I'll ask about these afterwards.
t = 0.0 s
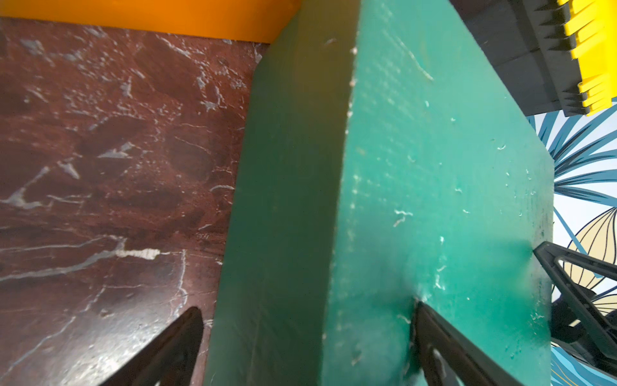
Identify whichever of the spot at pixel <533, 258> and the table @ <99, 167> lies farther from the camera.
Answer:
the spot at pixel <533, 258>
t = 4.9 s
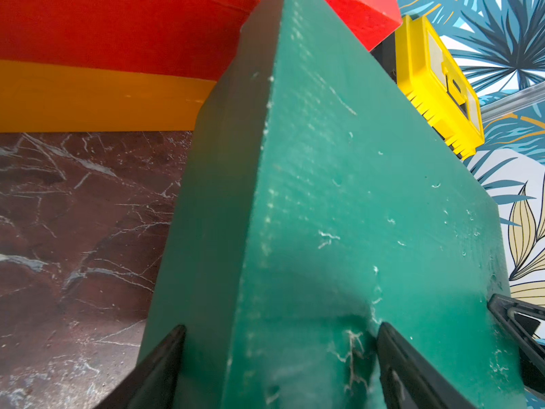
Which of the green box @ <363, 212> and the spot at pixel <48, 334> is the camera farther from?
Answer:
the spot at pixel <48, 334>
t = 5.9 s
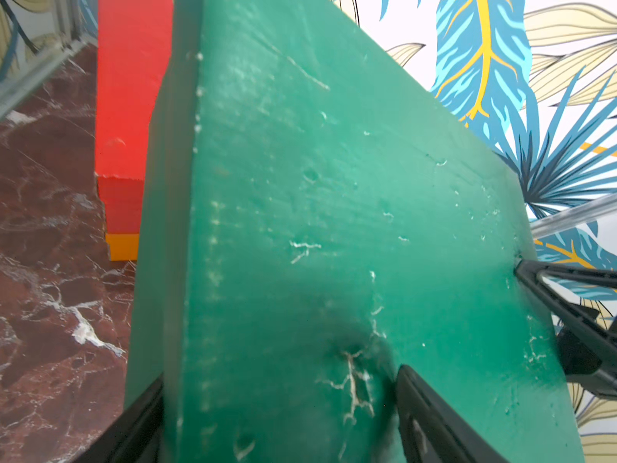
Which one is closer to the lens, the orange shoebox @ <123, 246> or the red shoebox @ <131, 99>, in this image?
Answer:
the red shoebox
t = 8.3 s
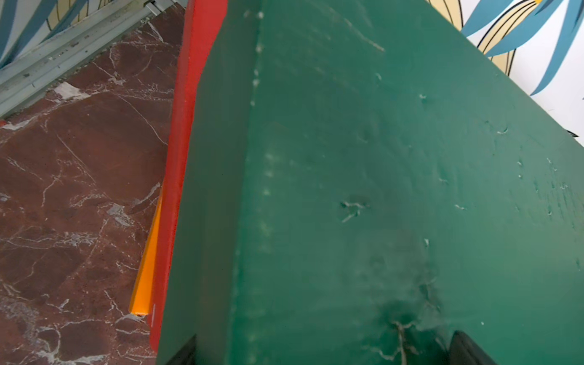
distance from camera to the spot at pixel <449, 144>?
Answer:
4.7 inches
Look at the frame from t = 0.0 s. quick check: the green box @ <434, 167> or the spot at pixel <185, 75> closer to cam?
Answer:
the green box @ <434, 167>
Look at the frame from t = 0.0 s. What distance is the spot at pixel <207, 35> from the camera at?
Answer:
5.8 inches
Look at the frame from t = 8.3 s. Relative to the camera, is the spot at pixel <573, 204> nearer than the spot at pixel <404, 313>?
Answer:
no
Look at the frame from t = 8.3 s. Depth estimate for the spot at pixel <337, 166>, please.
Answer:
3.2 inches
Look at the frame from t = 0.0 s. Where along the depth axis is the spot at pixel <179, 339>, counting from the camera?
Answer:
3.1 inches
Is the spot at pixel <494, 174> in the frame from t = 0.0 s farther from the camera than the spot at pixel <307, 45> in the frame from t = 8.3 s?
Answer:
yes
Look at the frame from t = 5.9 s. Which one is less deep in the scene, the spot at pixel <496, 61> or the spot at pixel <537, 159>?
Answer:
the spot at pixel <496, 61>
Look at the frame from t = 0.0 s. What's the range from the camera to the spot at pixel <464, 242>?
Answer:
4.6 inches
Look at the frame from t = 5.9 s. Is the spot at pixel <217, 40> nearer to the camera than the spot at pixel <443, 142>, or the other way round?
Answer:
the spot at pixel <217, 40>
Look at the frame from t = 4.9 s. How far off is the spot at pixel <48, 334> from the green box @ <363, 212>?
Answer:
11.9 inches
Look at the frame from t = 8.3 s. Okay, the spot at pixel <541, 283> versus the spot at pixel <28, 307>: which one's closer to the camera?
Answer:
the spot at pixel <541, 283>
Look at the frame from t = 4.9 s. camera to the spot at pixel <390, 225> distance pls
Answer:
4.6 inches
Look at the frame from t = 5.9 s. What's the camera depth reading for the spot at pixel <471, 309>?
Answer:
6.3 inches
